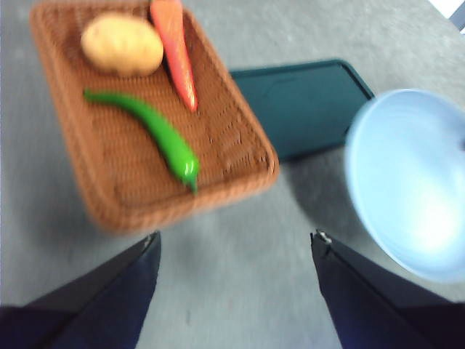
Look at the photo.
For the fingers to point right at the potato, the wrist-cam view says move up.
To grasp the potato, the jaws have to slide left.
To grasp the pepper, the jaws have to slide left.
